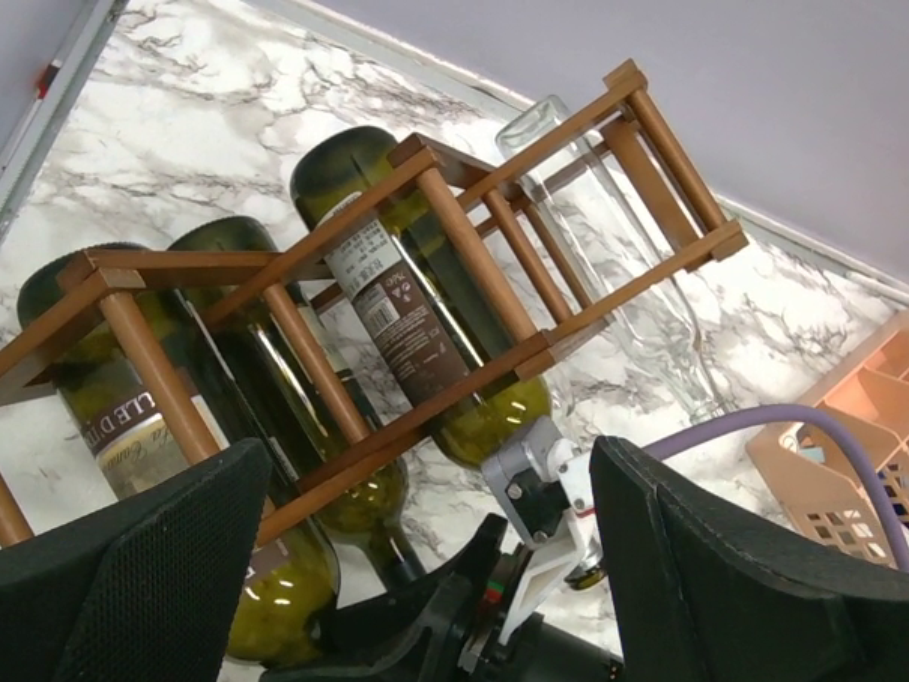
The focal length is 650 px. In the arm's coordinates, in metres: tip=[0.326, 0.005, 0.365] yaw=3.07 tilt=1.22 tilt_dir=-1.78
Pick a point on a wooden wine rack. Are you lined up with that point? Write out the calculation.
Wooden wine rack: pixel (14, 367)
Going straight down, the gripper lands at: (313, 517)
Error right in the picture ~ -0.123 m
Error up in the picture ~ 0.054 m
Picture right, in the arm's axes = (cos(yaw), sin(yaw)) = (cos(3.07), sin(3.07)) = (-0.997, 0.072)
Picture up, in the arm's axes = (-sin(yaw), cos(yaw)) = (-0.072, -0.997)
Move = error right * picture right + error up * picture up = -0.123 * (-0.997, 0.072) + 0.054 * (-0.072, -0.997) = (0.119, -0.063) m
Target = tip + move = (0.326, 0.005) + (0.119, -0.063) = (0.445, -0.058) m
Distance to move = sqrt(0.119**2 + (-0.063)**2) = 0.135 m
Lined up (within 0.02 m)? 0.135 >= 0.02, so no
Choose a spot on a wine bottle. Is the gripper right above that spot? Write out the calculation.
Wine bottle: pixel (428, 319)
Going straight down, the gripper lands at: (313, 517)
Error right in the picture ~ 0.056 m
Error up in the picture ~ 0.107 m
Picture right, in the arm's axes = (cos(yaw), sin(yaw)) = (cos(3.07), sin(3.07)) = (-0.997, 0.072)
Picture up, in the arm's axes = (-sin(yaw), cos(yaw)) = (-0.072, -0.997)
Move = error right * picture right + error up * picture up = 0.056 * (-0.997, 0.072) + 0.107 * (-0.072, -0.997) = (-0.064, -0.103) m
Target = tip + move = (0.326, 0.005) + (-0.064, -0.103) = (0.262, -0.098) m
Distance to move = sqrt((-0.064)**2 + (-0.103)**2) = 0.121 m
Lined up (within 0.02 m)? 0.121 >= 0.02, so no
